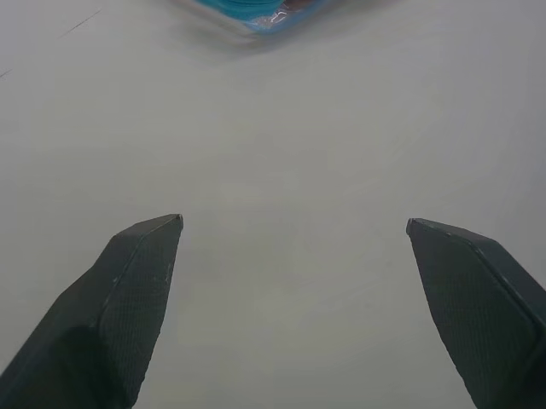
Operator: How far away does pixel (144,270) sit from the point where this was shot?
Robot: 7.2 centimeters.
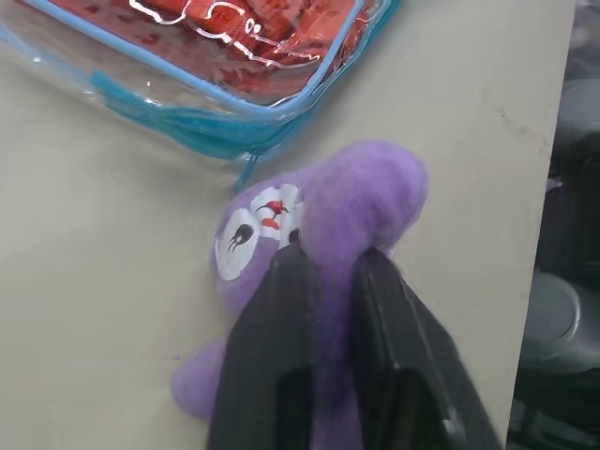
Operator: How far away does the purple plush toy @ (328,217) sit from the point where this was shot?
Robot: 8.0 centimeters.
